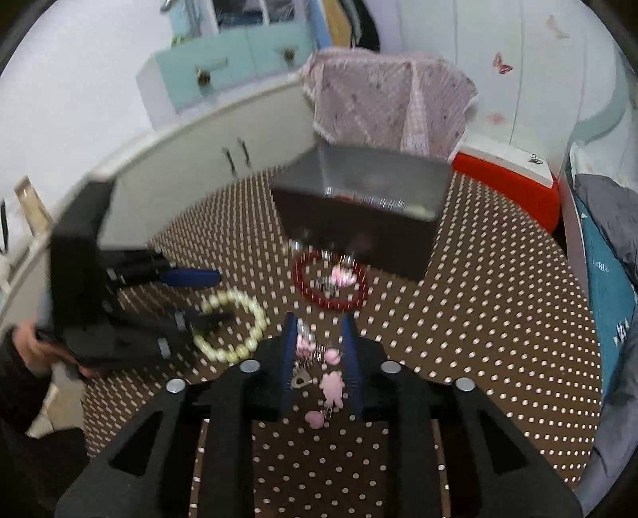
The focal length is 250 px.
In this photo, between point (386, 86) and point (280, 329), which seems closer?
point (280, 329)

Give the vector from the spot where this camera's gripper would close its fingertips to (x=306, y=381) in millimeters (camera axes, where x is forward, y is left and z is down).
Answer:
(27, 9, 48)

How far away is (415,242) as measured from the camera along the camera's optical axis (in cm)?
16.4

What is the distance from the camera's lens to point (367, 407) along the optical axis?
64mm

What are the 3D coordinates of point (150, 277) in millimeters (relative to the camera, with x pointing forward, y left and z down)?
(188, 153, 16)

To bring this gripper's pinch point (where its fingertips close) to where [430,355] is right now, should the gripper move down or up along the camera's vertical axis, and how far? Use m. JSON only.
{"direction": "down", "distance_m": 0.031}

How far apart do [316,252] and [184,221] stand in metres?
0.214

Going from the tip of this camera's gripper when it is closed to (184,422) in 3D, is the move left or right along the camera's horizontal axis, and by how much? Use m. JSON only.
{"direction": "left", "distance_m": 0.040}

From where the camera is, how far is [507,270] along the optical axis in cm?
18.1

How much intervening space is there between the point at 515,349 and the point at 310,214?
203 mm

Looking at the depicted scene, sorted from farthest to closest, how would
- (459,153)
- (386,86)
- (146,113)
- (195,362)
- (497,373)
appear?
(459,153), (146,113), (386,86), (195,362), (497,373)

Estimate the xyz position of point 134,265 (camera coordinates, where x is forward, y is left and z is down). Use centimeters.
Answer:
(17.8, 16.6, 0.5)

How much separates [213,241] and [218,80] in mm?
767

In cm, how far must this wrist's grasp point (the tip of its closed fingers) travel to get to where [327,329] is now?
5.4

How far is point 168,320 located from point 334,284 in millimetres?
134

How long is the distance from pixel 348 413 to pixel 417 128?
0.850 m

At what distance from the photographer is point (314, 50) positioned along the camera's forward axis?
0.850 metres

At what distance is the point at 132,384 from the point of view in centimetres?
15.8

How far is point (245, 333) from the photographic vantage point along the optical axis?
0.188 m

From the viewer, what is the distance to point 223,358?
174mm

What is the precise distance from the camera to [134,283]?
17.9 centimetres

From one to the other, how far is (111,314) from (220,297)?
0.105 meters

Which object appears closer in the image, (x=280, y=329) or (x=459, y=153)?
(x=280, y=329)

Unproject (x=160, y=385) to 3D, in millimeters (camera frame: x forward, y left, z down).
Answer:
(159, 134, 107)

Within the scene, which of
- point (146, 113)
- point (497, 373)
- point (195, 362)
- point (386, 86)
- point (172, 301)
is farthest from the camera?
point (146, 113)

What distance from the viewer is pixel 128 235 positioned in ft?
1.902

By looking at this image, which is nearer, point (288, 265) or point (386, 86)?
point (288, 265)
